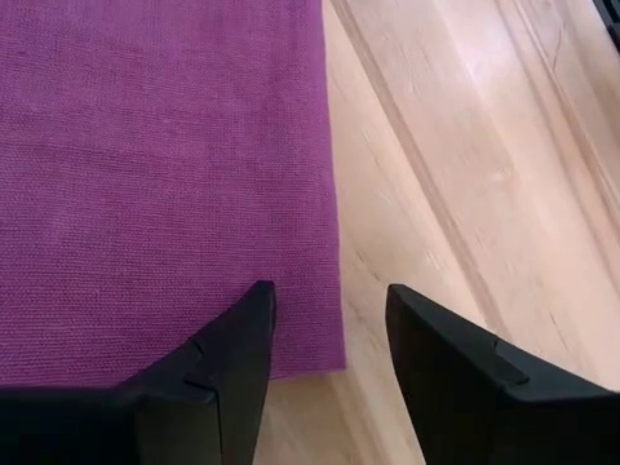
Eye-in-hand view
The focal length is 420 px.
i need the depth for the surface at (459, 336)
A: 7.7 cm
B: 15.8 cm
A: 7.7 cm
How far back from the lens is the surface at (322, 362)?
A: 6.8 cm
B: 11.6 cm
B: 11.6 cm
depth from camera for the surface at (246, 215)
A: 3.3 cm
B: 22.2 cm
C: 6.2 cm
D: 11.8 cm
D: 11.8 cm
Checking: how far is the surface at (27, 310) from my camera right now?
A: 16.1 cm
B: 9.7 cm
B: 9.7 cm
